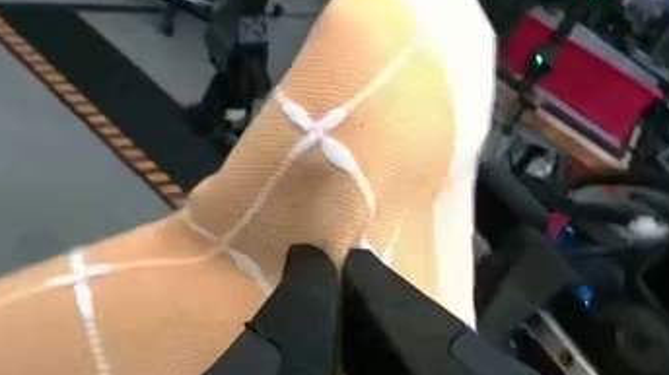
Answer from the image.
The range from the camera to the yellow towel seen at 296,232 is 12 centimeters.
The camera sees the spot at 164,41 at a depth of 280 centimeters.
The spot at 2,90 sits 190 centimeters from the camera.
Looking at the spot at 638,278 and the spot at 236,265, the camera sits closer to the spot at 236,265.
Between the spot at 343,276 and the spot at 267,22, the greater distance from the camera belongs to the spot at 267,22.
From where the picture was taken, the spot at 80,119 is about 200 centimeters away.
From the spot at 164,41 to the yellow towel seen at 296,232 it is 287 centimeters.
